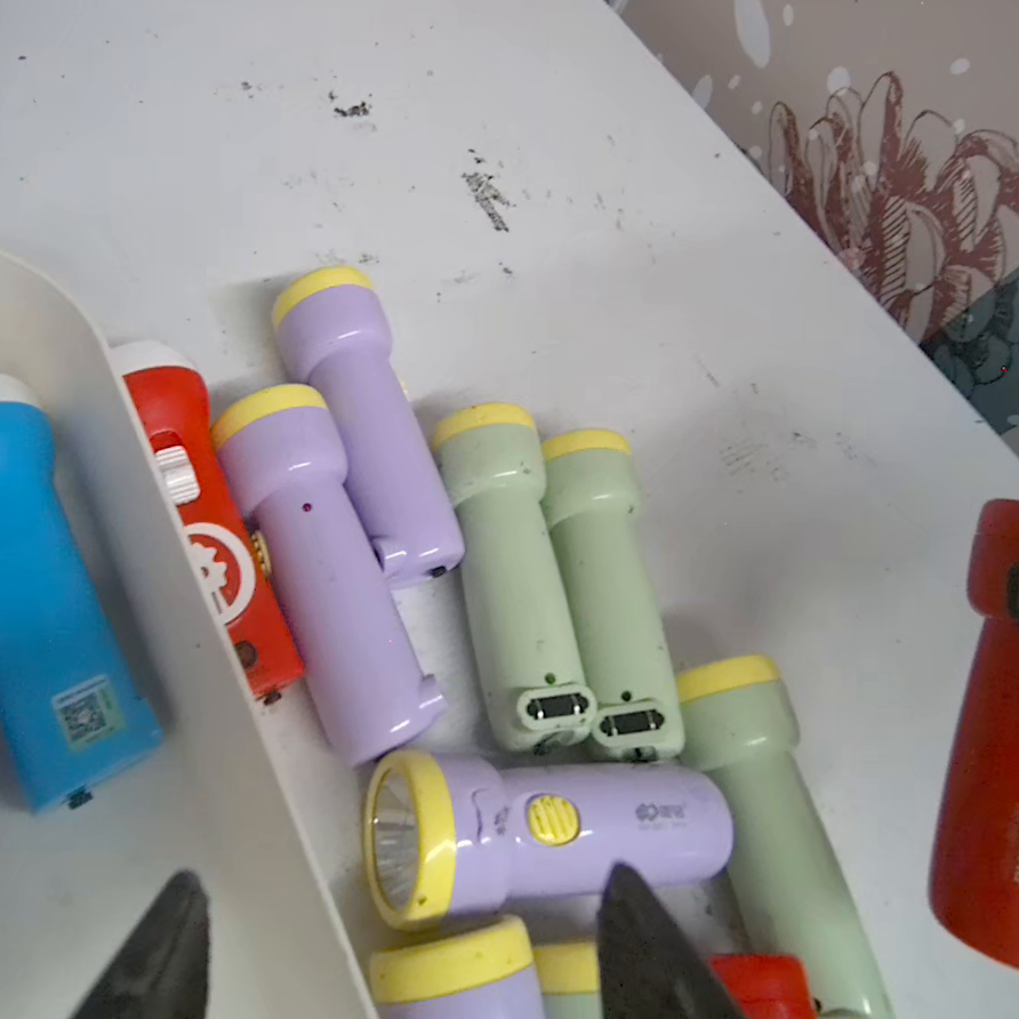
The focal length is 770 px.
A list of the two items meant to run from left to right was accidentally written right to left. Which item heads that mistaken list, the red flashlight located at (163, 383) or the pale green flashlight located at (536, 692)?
the pale green flashlight
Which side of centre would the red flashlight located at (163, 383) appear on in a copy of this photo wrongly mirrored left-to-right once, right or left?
right
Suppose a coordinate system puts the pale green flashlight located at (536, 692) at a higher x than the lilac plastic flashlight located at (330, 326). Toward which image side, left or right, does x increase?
right
